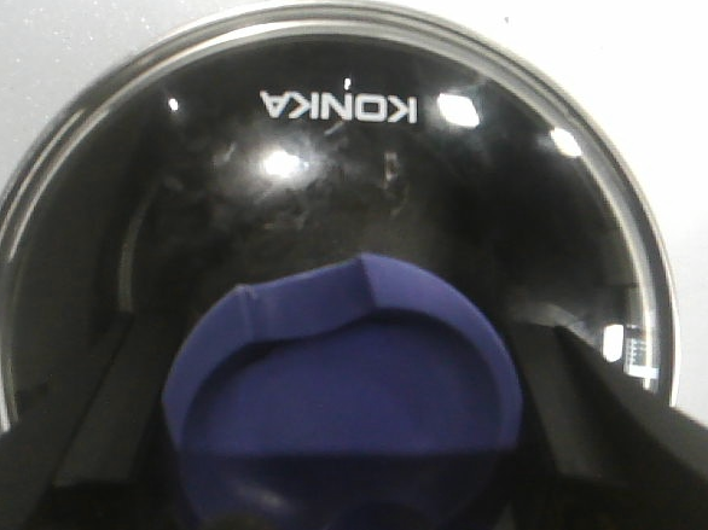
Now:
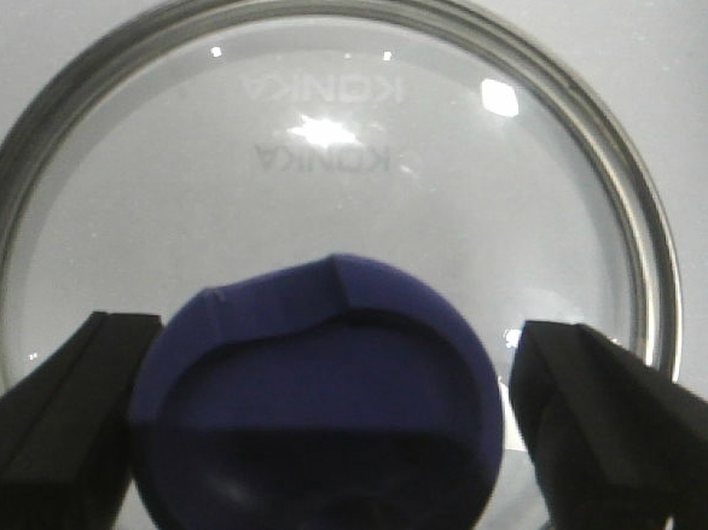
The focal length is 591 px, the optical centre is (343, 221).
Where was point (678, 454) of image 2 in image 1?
on the gripper
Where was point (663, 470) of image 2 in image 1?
on the gripper
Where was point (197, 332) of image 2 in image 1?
on the gripper
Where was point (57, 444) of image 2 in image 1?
on the gripper
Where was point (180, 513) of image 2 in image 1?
on the gripper
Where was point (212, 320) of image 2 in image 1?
on the gripper
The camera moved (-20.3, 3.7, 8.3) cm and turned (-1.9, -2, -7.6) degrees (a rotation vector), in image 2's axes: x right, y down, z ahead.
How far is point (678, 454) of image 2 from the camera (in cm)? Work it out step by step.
Same point in image 1: it moves with the camera, so can't triangulate
Depth by eye ≈ 7.3 cm
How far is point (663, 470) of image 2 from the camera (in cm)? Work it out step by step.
Same point in image 1: it moves with the camera, so can't triangulate
Depth by eye ≈ 7.3 cm
